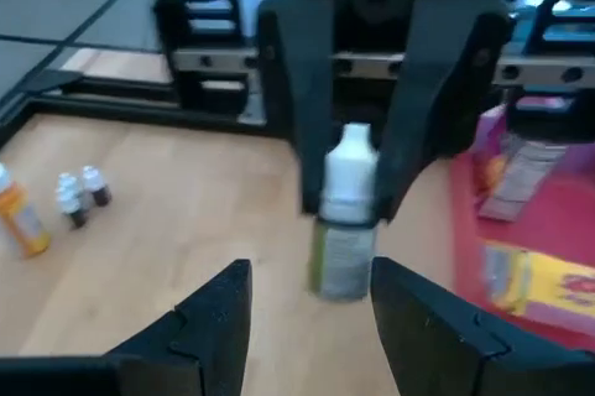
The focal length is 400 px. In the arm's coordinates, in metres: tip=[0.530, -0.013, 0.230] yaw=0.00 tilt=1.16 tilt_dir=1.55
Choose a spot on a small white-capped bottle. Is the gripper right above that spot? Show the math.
Small white-capped bottle: at (344, 234)
Where the gripper would land: (307, 278)
Offset right in the picture ~ 0.009 m
Offset up in the picture ~ 0.004 m
Picture right, in the arm's axes = (cos(yaw), sin(yaw)) = (cos(0.00), sin(0.00)) = (1.000, 0.000)
Picture up, in the arm's axes = (-sin(yaw), cos(yaw)) = (0.000, 1.000)
Move = offset right * picture right + offset up * picture up = 0.009 * (1.000, 0.000) + 0.004 * (0.000, 1.000) = (0.009, 0.004) m
New position = tip + move = (0.530, -0.013) + (0.009, 0.004) = (0.539, -0.009) m
Distance to move = sqrt(0.009**2 + 0.004**2) = 0.010 m
Lined up (within 0.02 m)? 0.010 < 0.02, so yes
